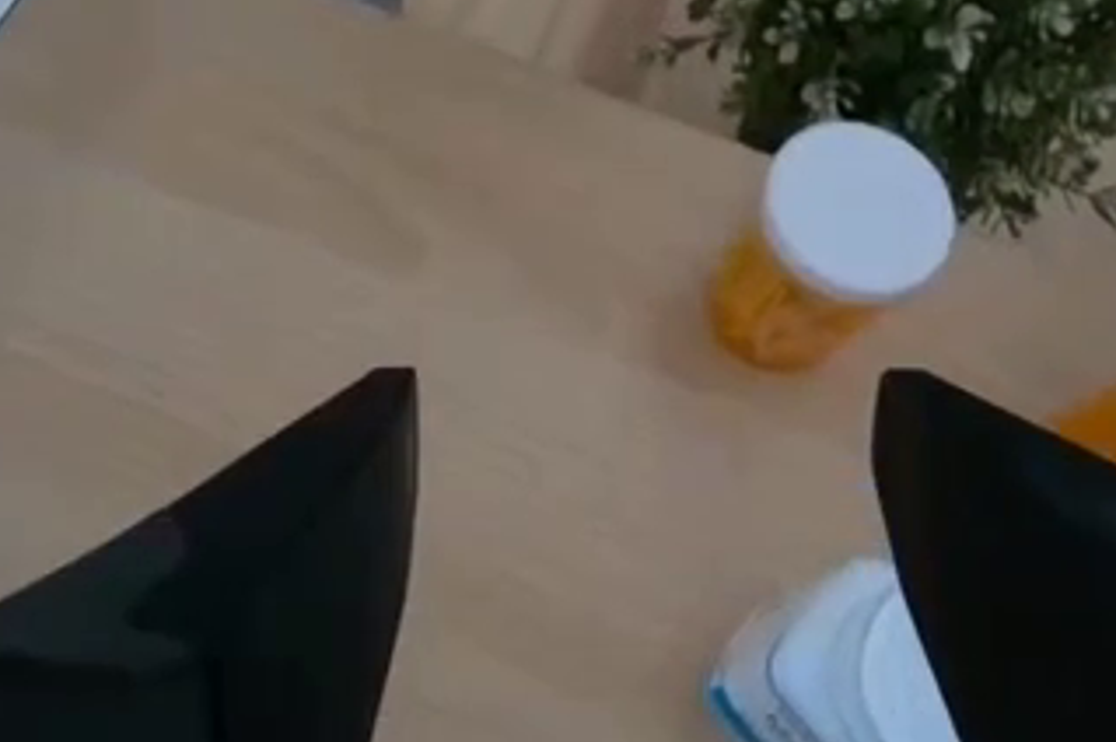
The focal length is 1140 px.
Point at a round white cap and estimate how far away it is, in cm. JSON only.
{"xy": [855, 187], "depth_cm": 26.6}
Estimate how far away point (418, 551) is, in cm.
28.0
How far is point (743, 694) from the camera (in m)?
0.238
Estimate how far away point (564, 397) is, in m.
0.304
